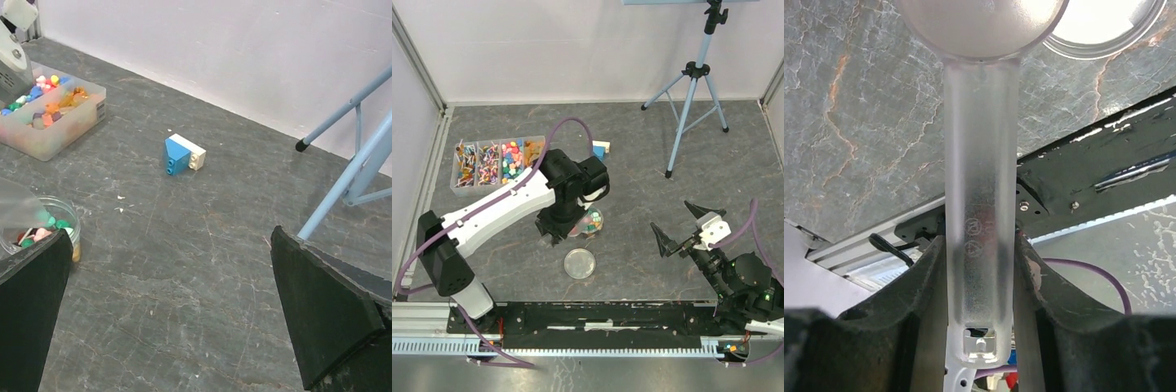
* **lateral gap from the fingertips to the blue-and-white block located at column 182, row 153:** Right by 0.6 inches.
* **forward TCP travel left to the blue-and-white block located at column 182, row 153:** 12.6 inches.
